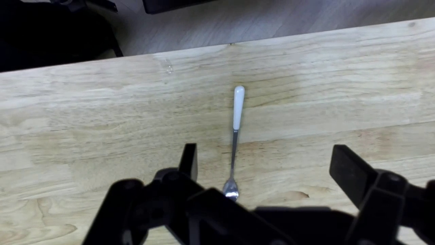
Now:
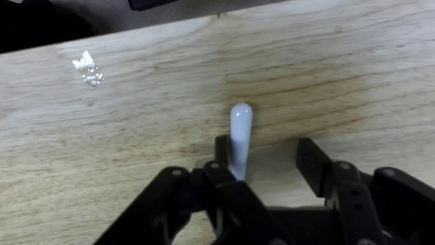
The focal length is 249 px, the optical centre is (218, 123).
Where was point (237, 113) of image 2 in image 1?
[237, 91]
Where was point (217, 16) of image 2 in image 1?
[230, 44]
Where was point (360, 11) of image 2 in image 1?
[294, 45]
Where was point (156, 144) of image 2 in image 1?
[196, 104]
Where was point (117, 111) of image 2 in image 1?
[178, 87]
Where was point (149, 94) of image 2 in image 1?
[195, 79]
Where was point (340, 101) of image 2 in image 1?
[285, 86]
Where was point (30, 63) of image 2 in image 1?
[139, 62]
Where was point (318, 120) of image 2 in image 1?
[275, 95]
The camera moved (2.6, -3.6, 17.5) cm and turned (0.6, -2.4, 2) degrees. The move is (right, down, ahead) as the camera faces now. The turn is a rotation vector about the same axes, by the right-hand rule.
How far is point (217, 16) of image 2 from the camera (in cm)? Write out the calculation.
Match in image 1: (230, 44)
Lens distortion: small
With the camera's turn undone = (230, 44) rotated by (-0.6, 2.4, -2) degrees = (238, 46)
Shift in y = 46 - 16 = 30 px
Pixels from centre = 46 - 123 = -77 px
Depth = (focal length · move down - pixels from centre · move ahead) / shift = (249 · (-3.6) - (-77) · 17.5) / 30 = (-896.4 - (-1347.5)) / 30 = 451.1 / 30 = 15.0 cm
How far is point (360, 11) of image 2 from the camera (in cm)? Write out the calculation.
Match in image 1: (294, 45)
Lens distortion: small
With the camera's turn undone = (294, 45) rotated by (-0.6, 2.4, -2) degrees = (303, 44)
Shift in x = 303 - 360 = -57 px
Pixels from centre = 303 - 218 = 85 px
Depth = (focal length · move right - pixels from centre · move ahead) / shift = (249 · 2.6 - 85 · 17.5) / (-57) = (647.4 - 1487.5) / (-57) = -840.1 / (-57) = 14.7 cm
